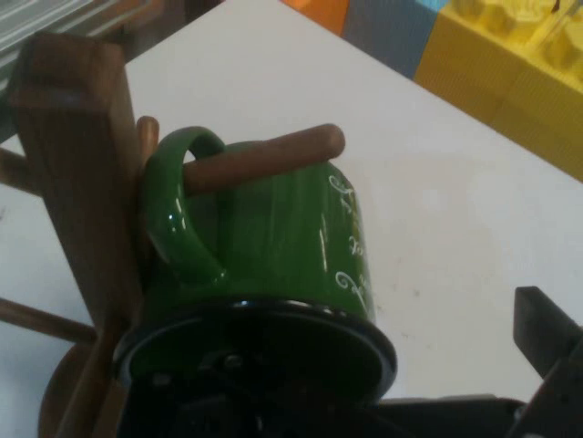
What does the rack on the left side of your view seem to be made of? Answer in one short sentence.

The rack seems to be made of brown wood.

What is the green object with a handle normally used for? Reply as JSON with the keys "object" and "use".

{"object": "green mug", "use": "holding drinks"}

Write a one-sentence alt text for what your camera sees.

A green mug with a dark rim hangs by its handle from a brown rack above a white surface.

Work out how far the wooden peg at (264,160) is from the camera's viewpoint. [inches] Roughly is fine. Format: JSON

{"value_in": 6}

